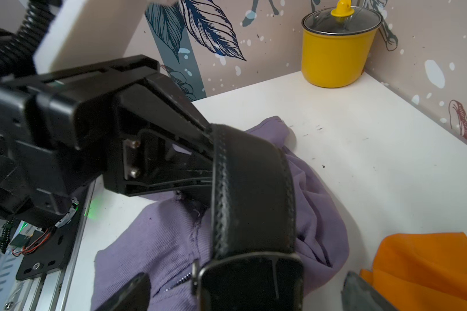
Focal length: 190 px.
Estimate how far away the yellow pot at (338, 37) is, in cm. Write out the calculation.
Physical size ≈ 15.8 cm
Edge pixels: (303, 32), (367, 56)
Size in the image = sqrt((367 - 303)^2 + (56 - 32)^2) = 68 px
Distance = focal length * physical size / size in the image = 190 * 15.8 / 68 = 44.1 cm
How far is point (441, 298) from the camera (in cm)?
20.5
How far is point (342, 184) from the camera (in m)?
0.338
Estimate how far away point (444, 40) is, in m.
0.386
